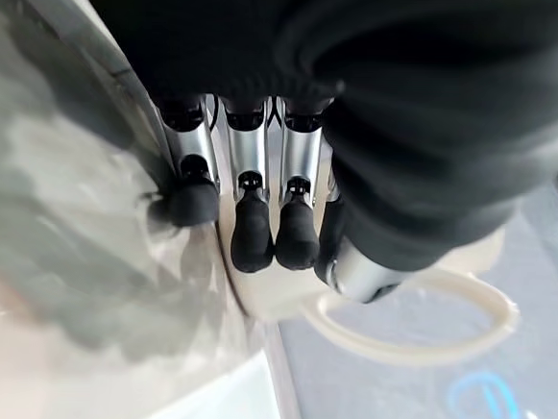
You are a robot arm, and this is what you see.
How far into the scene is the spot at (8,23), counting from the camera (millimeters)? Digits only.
69
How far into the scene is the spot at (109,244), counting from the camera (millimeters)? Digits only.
84
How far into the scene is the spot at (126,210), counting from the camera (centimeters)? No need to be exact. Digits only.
10
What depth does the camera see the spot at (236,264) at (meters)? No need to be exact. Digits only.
0.12
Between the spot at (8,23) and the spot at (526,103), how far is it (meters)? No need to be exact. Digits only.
0.10
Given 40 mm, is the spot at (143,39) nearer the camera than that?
no
